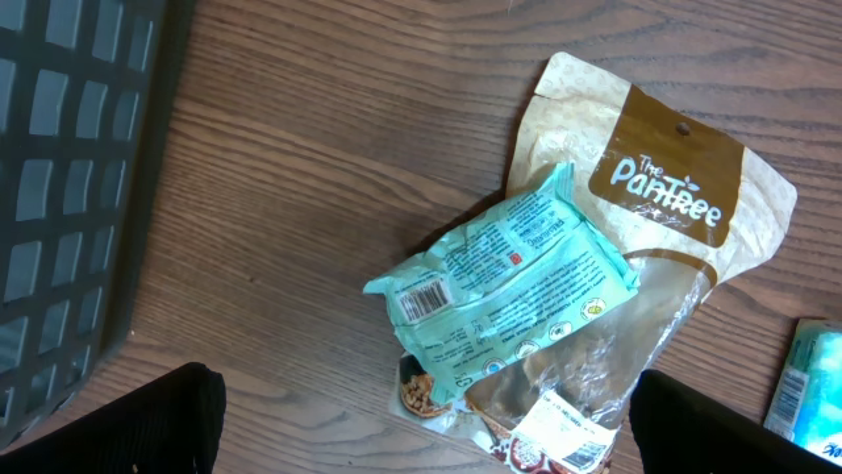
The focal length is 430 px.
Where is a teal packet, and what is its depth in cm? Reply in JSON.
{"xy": [521, 275], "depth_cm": 21.5}
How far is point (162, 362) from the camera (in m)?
0.294
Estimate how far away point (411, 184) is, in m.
0.257
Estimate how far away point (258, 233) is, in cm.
27.2
